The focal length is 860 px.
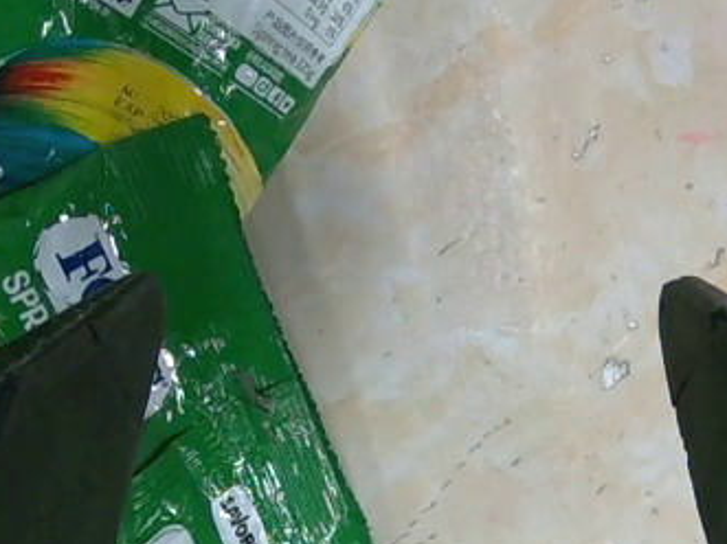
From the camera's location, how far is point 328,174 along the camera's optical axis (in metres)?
0.202

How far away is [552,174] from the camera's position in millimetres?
217

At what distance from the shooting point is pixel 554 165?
0.216 meters

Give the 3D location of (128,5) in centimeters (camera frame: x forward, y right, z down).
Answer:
(15.7, -4.4, -5.0)

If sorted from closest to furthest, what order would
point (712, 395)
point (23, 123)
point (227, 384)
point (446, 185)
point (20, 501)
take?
point (20, 501)
point (712, 395)
point (23, 123)
point (227, 384)
point (446, 185)

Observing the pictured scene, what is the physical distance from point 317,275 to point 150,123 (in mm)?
59

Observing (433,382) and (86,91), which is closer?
(86,91)

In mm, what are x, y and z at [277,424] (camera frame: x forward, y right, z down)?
(190, -18, 33)

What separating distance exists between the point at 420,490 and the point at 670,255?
0.301 feet

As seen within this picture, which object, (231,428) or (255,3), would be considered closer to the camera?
(255,3)

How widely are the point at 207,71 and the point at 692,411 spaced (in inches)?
4.17

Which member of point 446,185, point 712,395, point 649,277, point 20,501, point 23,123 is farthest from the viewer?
point 649,277

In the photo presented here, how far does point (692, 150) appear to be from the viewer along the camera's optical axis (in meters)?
0.225

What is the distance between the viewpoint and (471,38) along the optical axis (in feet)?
0.666

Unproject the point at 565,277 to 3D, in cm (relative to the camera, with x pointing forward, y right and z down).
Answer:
(22.4, 5.3, 0.1)

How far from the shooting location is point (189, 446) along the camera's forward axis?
0.603 feet

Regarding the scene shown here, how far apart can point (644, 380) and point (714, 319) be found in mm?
121

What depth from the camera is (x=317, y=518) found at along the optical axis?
203mm

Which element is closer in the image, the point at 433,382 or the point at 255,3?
the point at 255,3

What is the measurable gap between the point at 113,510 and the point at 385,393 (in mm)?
97

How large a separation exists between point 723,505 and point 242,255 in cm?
9.8

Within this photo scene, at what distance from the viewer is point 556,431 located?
23.4 centimetres

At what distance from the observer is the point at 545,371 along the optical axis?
0.751 ft
